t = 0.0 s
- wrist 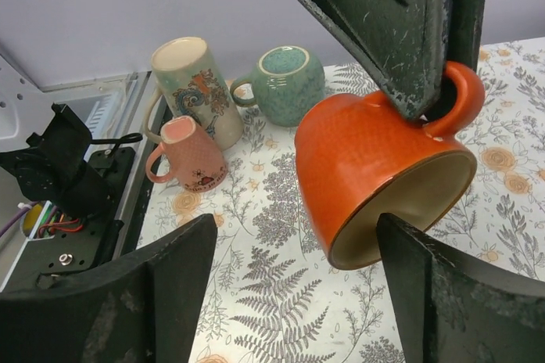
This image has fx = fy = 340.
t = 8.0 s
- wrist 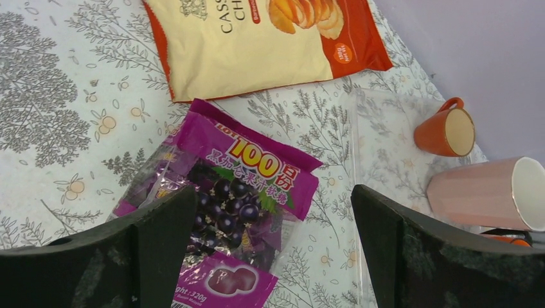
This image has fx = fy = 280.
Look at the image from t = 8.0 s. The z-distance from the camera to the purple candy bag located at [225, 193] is eight inches.
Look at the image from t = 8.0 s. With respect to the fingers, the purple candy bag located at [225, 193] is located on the left.
